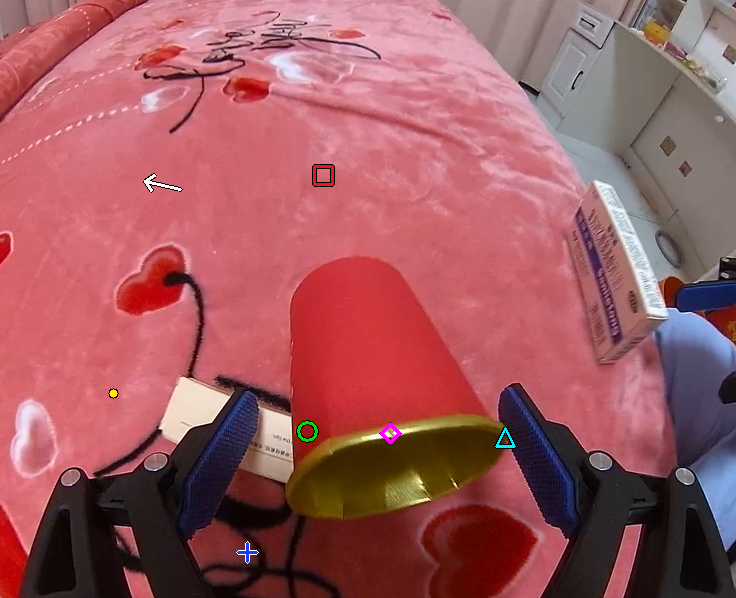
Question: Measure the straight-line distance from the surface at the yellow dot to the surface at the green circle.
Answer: 0.129 m

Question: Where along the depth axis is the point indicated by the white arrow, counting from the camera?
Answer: 0.201 m

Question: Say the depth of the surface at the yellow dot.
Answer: 0.132 m

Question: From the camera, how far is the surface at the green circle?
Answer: 0.076 m

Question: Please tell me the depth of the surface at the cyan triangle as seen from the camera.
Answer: 0.081 m

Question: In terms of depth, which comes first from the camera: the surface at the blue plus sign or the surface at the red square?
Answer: the surface at the blue plus sign

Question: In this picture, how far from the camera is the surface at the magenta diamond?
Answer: 0.064 m

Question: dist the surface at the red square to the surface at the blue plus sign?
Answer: 0.219 m

